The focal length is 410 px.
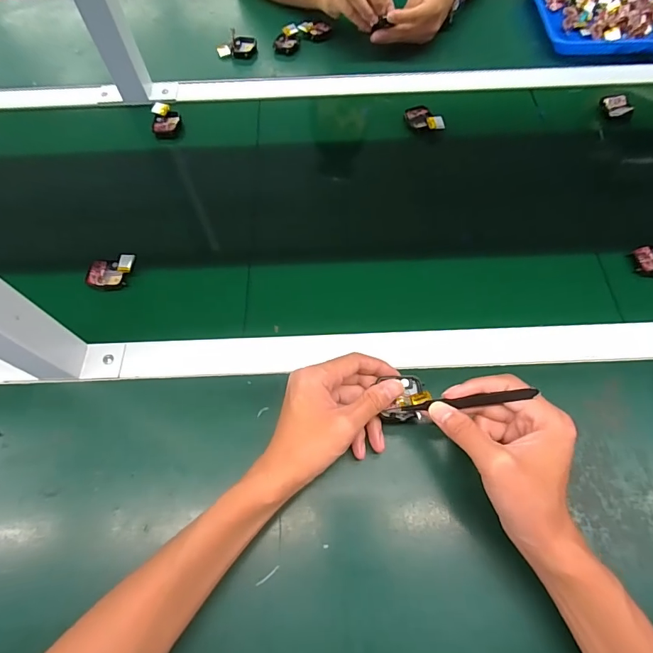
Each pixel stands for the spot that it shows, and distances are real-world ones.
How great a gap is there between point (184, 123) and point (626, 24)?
0.691 metres

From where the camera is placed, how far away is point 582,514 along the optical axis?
1.152ft

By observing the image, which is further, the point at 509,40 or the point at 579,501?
the point at 509,40

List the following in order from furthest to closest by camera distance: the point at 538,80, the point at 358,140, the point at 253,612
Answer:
the point at 358,140, the point at 538,80, the point at 253,612

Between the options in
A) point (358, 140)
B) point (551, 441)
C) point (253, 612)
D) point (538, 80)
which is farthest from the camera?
point (358, 140)

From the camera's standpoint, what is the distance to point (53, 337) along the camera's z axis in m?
0.376

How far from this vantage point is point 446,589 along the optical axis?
1.078ft

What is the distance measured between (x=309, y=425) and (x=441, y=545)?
0.156 metres

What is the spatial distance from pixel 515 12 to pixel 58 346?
2.829ft

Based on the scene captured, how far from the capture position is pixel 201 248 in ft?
2.888

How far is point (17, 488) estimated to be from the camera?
1.210 ft

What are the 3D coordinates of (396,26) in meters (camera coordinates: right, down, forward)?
(0.104, -0.448, 0.606)

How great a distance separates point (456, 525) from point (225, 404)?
0.772ft

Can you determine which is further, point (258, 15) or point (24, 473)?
point (258, 15)

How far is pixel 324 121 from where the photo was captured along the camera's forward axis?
1105 mm

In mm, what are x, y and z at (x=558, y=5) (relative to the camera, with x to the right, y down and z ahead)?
(393, -545, 688)

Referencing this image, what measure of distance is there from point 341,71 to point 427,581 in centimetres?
72.6

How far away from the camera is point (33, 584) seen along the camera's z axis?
13.29 inches

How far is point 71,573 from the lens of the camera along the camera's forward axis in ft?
1.115

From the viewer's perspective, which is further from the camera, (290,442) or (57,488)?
(57,488)

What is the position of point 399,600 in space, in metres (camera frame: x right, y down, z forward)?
(0.059, 0.221, 0.326)

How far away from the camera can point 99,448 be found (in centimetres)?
38.2

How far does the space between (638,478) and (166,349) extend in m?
0.468
